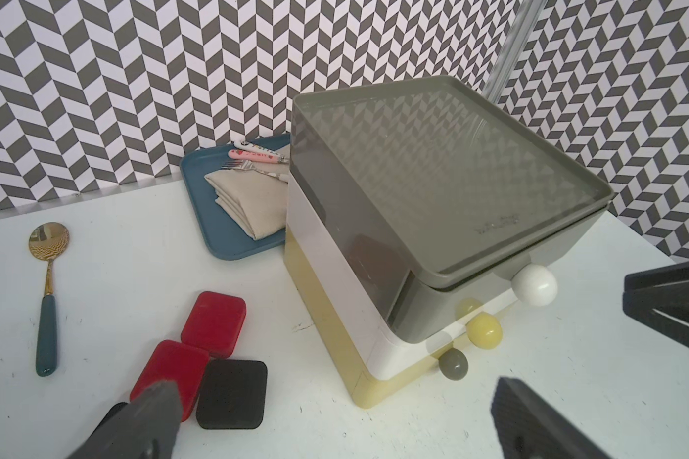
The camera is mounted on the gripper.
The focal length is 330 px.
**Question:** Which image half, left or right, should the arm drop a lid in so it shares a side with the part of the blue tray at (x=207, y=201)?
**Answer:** Left

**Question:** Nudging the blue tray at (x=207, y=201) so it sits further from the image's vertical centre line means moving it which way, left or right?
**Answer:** Left

